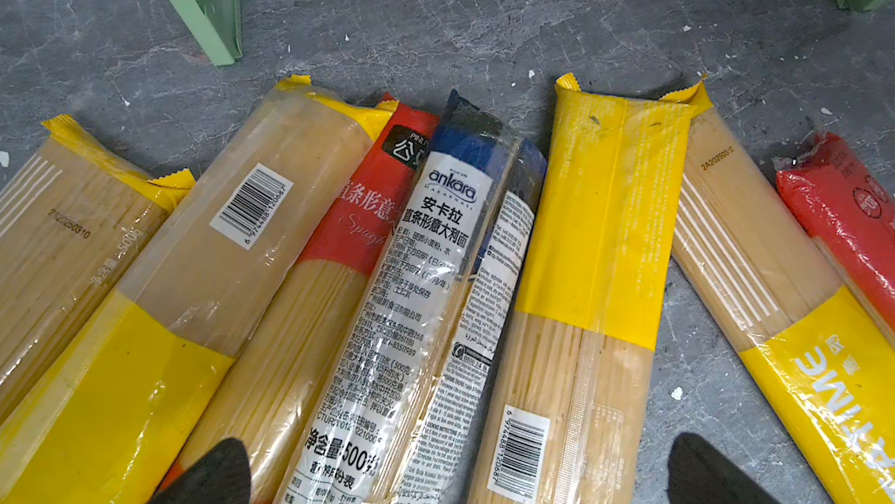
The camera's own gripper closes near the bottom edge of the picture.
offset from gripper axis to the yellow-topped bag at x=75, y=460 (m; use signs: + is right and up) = -0.17, -0.09
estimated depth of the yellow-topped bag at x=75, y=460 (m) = 0.19
